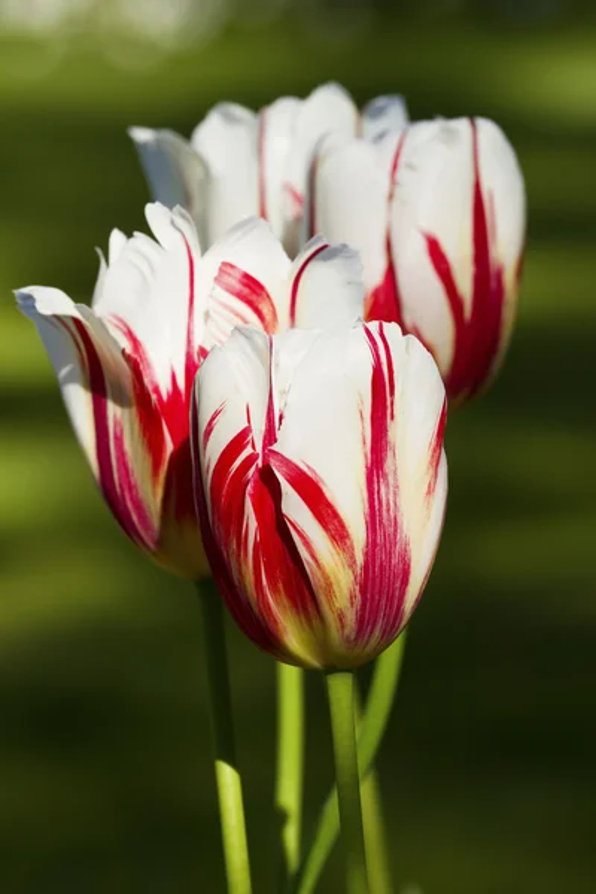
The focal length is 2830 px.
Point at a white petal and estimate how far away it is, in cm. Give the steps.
Location: (349, 446)
Opposite edges: (361, 327), (373, 639)
Span in the image = sqrt((373 - 361)^2 + (639 - 327)^2) = 312 px
Real span ≈ 5.8 cm
Depth = focal length * real span / span in the image = 2830 * 5.8 / 312 = 52.6 cm
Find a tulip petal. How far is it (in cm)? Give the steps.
Location: (319, 484)
Opposite edges: (316, 333), (325, 666)
Span in the image = sqrt((325 - 316)^2 + (666 - 333)^2) = 333 px
Real span ≈ 6.3 cm
Depth = focal length * real span / span in the image = 2830 * 6.3 / 333 = 53.5 cm
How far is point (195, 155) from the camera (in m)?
0.648
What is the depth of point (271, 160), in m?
0.661
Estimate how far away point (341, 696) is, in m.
0.540
